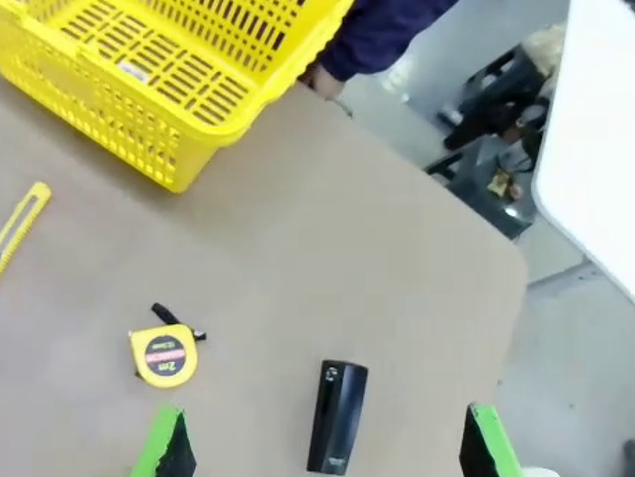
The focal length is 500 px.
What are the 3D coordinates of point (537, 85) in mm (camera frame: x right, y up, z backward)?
(850, 603, -1775)

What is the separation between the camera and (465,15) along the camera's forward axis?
8.035 ft

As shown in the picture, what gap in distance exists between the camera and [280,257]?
0.55 m

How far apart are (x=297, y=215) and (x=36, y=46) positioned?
334 millimetres

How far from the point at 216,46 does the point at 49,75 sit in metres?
0.23

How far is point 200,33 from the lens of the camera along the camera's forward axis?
58.3 centimetres

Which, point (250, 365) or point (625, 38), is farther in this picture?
point (625, 38)

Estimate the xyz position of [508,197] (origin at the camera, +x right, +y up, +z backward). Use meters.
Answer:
(0.578, 0.128, -1.456)

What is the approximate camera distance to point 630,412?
1.95 metres

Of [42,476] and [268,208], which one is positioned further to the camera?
[268,208]

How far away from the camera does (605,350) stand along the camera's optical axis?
78.80 inches

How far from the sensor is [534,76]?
176.4 cm

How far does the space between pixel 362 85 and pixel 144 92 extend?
67.41 inches

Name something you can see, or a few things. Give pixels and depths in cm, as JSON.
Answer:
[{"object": "stapler", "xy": [337, 418], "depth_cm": 46.3}]

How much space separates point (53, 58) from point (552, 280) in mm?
1051

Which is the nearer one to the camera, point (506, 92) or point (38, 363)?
point (38, 363)

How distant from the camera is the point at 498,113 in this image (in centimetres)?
179.6

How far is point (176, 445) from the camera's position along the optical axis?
0.12m
